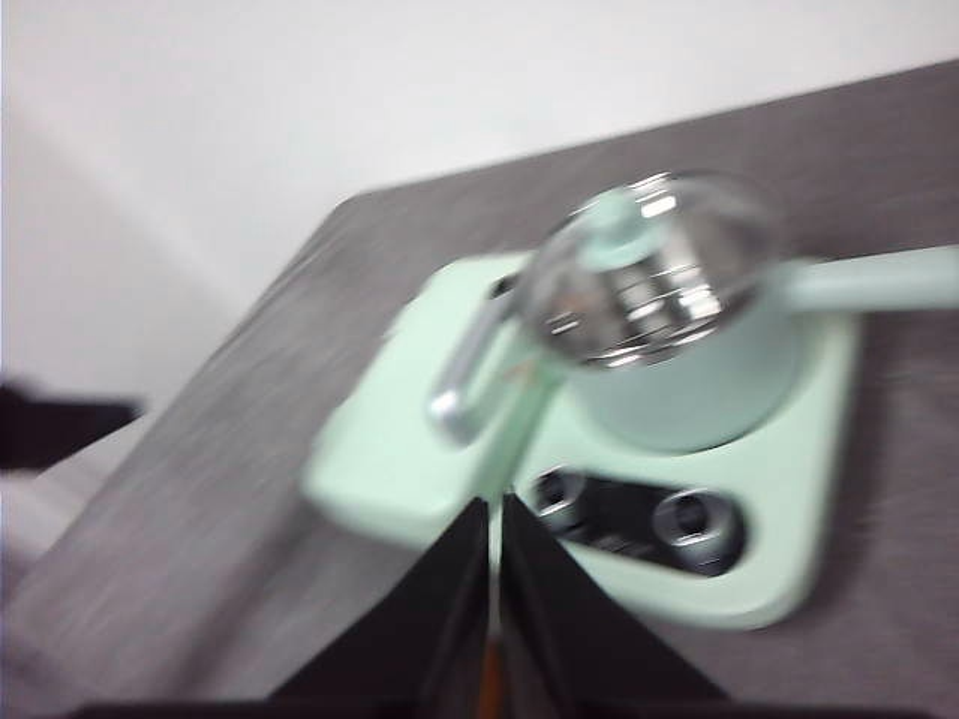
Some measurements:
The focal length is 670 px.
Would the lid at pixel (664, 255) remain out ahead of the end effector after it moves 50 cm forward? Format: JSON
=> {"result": false}
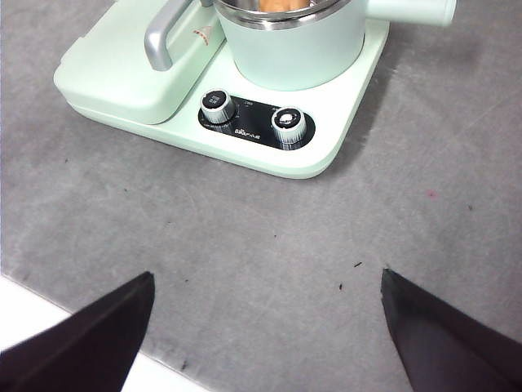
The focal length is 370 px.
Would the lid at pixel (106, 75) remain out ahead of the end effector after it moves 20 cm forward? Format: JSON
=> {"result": true}
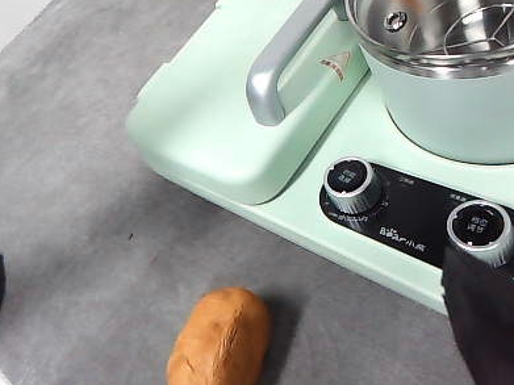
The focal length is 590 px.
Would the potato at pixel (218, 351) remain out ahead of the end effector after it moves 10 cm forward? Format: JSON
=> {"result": true}
